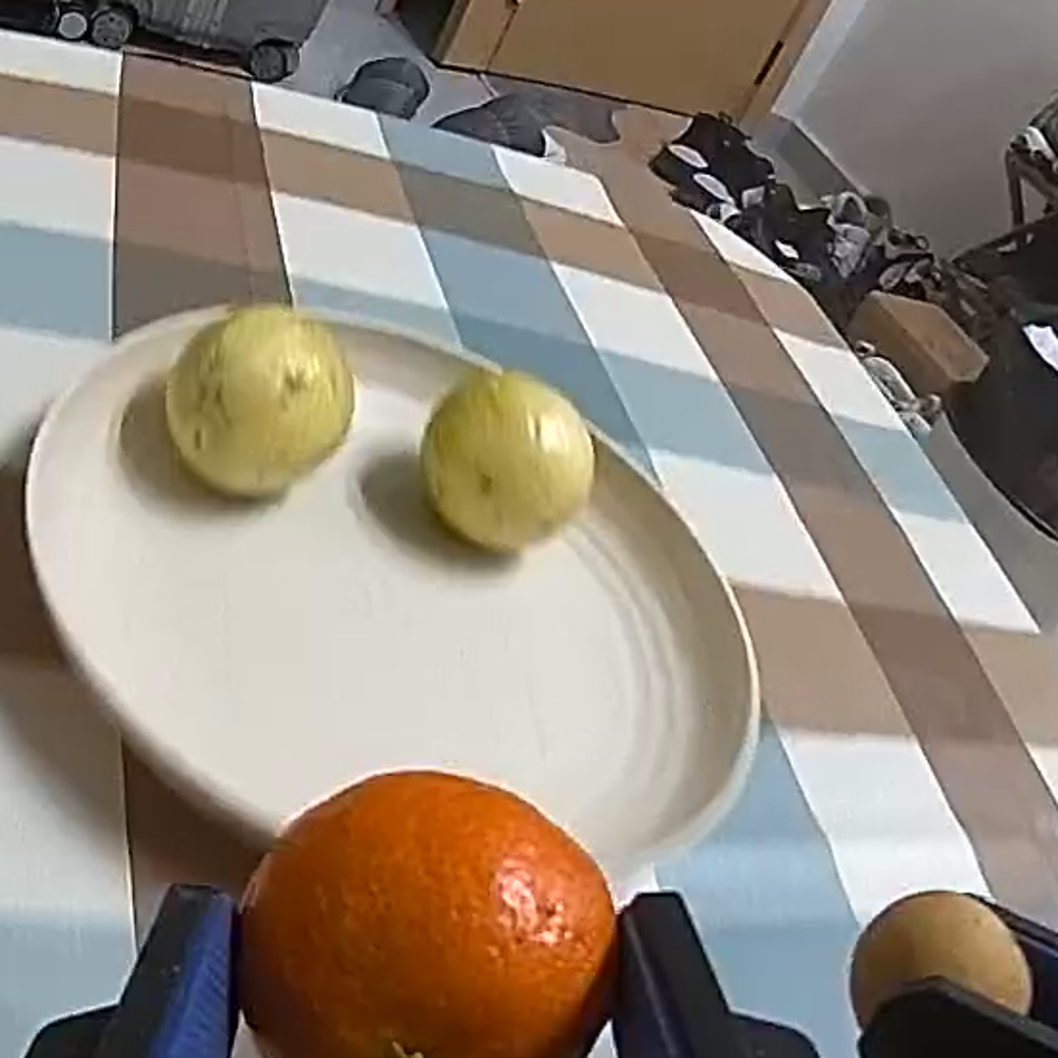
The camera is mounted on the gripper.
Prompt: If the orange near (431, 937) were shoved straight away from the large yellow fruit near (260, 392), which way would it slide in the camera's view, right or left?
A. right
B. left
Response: A. right

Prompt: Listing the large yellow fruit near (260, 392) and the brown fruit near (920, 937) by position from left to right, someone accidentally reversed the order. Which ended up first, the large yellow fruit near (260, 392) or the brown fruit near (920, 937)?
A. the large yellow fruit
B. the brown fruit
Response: B. the brown fruit

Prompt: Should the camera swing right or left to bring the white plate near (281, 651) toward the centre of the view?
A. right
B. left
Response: B. left

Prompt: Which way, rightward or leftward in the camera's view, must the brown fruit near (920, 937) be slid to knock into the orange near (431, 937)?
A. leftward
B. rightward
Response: A. leftward

